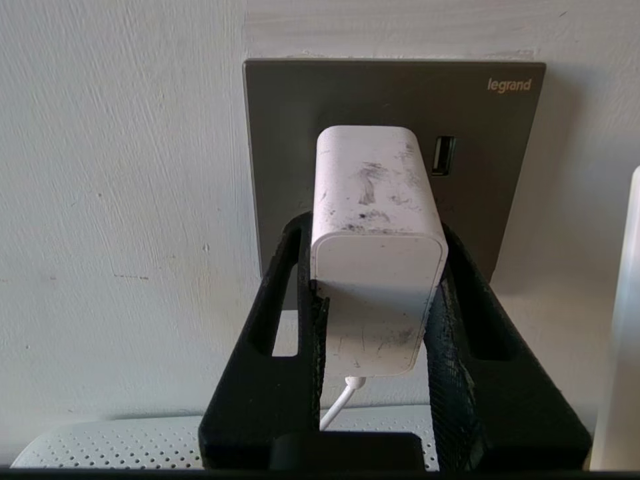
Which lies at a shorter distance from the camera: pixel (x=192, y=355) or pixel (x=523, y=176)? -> pixel (x=523, y=176)
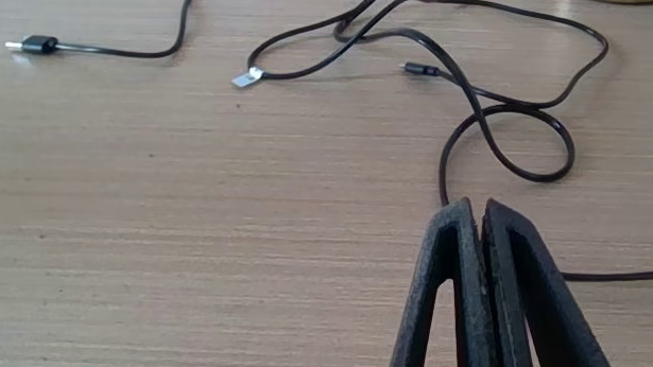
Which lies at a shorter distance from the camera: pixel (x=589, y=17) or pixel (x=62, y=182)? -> pixel (x=62, y=182)
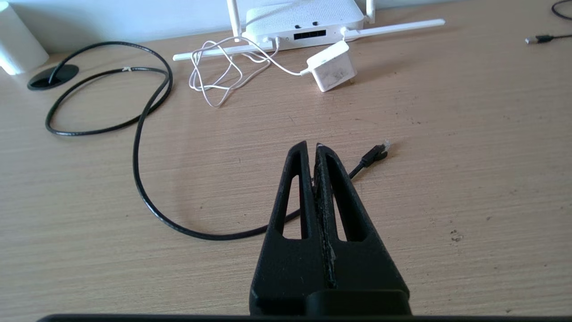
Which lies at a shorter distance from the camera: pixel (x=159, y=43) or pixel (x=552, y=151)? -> pixel (x=552, y=151)
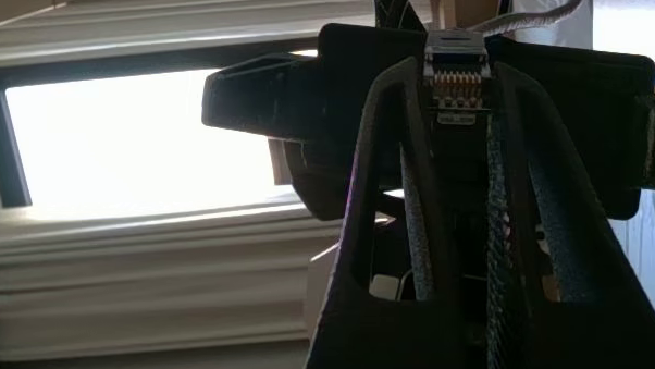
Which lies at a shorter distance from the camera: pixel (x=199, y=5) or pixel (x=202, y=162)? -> pixel (x=199, y=5)
